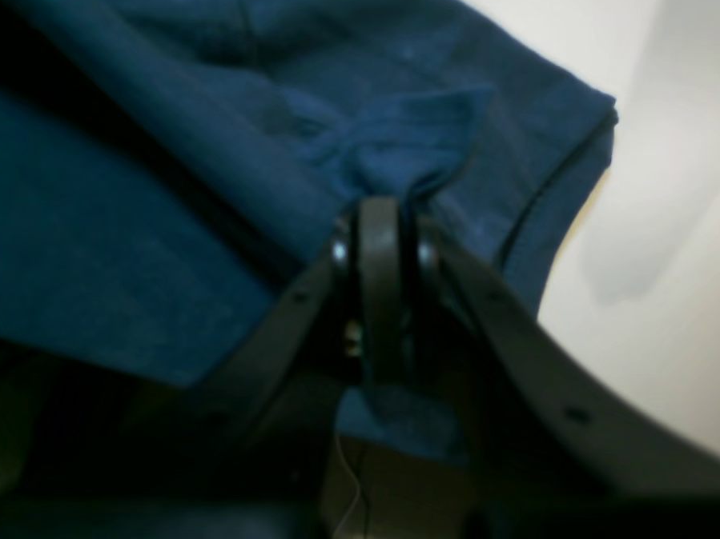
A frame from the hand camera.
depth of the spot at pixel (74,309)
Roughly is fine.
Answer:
179 millimetres
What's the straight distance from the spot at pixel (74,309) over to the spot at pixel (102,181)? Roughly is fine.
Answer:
51 millimetres
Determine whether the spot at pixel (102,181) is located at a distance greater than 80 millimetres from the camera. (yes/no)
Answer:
Yes
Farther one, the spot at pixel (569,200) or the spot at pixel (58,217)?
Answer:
The spot at pixel (569,200)
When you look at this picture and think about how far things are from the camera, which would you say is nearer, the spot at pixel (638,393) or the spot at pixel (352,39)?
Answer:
The spot at pixel (352,39)
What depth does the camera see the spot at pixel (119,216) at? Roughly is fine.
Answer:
181 millimetres
